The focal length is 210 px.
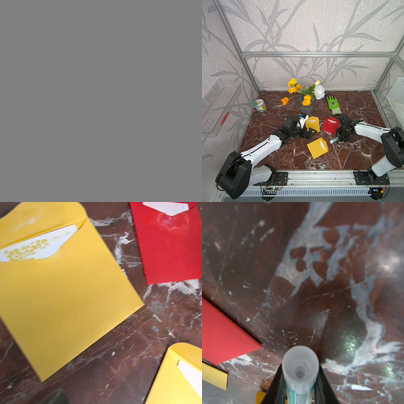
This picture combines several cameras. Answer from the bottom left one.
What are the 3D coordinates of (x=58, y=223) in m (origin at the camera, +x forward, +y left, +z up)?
(0.230, 0.039, 0.074)

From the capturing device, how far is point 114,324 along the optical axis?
0.223m

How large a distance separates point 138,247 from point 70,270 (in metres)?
0.080

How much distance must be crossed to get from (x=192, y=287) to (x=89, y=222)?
5.58 inches

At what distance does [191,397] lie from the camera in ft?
0.708

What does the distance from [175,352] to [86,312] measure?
0.100 m

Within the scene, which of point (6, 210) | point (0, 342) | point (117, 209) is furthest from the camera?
point (117, 209)

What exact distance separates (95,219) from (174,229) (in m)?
0.102

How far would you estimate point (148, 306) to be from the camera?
235 mm

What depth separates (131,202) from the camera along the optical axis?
259 millimetres

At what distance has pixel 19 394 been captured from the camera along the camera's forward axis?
0.199 m

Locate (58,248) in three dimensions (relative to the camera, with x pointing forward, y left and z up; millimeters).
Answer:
(228, 38, 51)

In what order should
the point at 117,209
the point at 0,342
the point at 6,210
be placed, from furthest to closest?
1. the point at 117,209
2. the point at 6,210
3. the point at 0,342

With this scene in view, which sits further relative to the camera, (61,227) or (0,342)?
(61,227)

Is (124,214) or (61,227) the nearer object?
(61,227)

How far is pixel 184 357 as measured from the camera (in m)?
0.223

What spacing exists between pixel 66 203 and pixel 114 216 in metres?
0.057

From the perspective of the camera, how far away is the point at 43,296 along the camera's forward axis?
217mm

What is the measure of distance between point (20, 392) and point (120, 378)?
78 mm

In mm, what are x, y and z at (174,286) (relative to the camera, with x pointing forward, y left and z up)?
(247, -88, 18)

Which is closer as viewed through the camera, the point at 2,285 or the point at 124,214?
the point at 2,285

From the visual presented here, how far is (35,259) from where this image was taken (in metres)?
0.222

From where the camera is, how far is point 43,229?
0.225m
